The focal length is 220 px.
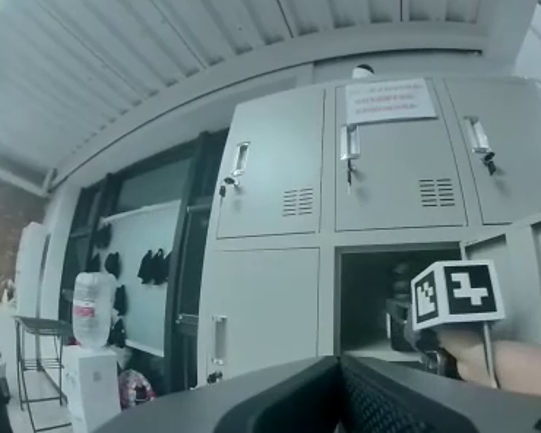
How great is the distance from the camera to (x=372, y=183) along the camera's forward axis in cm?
43.2

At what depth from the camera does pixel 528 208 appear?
25.1cm

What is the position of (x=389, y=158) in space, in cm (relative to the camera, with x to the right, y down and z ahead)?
(25.1, -13.5, 43.3)

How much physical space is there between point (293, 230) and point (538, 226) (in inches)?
17.23

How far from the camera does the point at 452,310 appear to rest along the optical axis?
0.15 m

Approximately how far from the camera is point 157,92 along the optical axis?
2.08 meters

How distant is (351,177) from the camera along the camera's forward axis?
0.46m

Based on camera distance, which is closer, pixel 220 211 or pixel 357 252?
pixel 357 252

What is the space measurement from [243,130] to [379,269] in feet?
1.79

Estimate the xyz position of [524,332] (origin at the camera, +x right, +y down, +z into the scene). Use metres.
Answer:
(0.327, 0.150, 0.141)

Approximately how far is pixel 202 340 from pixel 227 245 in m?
0.24

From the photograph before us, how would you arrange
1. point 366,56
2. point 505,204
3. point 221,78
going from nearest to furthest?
point 505,204 < point 366,56 < point 221,78

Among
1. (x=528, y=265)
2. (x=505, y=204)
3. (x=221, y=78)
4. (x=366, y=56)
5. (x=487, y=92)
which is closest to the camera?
(x=528, y=265)

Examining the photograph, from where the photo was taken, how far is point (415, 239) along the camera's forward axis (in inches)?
13.77

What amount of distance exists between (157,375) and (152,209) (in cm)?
148.3

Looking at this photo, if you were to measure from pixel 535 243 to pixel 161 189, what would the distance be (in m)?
2.66

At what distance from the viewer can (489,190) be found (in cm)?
30.6

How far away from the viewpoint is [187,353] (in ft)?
4.95

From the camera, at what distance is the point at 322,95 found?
1.943 feet

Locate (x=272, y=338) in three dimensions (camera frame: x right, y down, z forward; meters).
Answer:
(-0.006, 0.245, 0.415)

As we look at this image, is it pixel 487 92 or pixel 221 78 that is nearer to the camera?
pixel 487 92

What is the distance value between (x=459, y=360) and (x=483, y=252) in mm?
219

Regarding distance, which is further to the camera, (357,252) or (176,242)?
(176,242)
